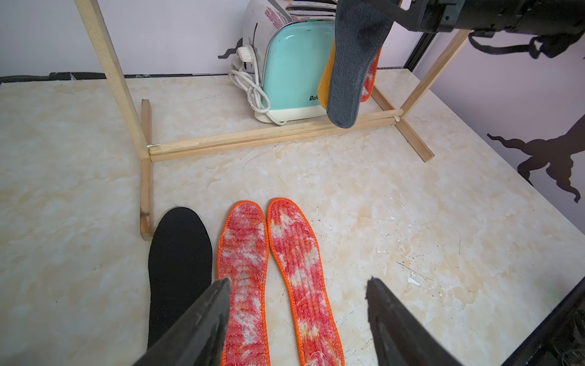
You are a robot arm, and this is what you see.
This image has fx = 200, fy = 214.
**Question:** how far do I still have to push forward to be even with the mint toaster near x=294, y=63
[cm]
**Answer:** 36.5 centimeters

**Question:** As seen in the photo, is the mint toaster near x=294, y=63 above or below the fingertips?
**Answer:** above

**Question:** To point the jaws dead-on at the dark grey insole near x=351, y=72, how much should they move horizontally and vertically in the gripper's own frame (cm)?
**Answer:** 8.7 centimeters to the right, then 7.8 centimeters up

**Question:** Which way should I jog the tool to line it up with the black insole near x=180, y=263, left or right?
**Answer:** left

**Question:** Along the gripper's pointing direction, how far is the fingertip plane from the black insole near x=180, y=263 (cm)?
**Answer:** 13.5 centimeters

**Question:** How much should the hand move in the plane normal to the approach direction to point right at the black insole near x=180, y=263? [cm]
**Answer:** 15.5 centimeters to the left, then 13.7 centimeters down

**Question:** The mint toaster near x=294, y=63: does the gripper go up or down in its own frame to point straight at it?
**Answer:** up

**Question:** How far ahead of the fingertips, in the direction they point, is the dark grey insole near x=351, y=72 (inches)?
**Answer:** 11.3 inches

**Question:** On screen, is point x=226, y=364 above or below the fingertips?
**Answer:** below

